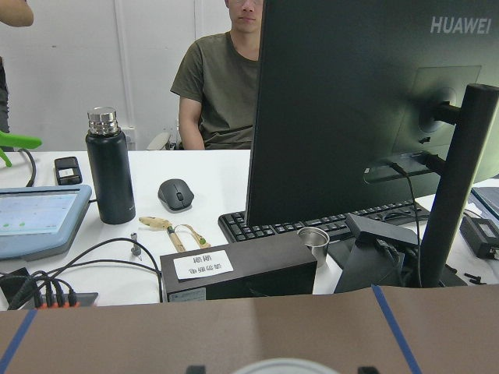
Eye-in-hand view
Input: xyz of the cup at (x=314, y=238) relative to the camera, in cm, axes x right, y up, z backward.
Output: 11.5, -9.4, -64.6
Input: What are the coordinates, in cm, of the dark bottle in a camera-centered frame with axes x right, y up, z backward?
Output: -25.8, 7.8, -64.7
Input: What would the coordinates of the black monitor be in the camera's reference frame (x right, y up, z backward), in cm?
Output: 13.0, 13.3, -43.0
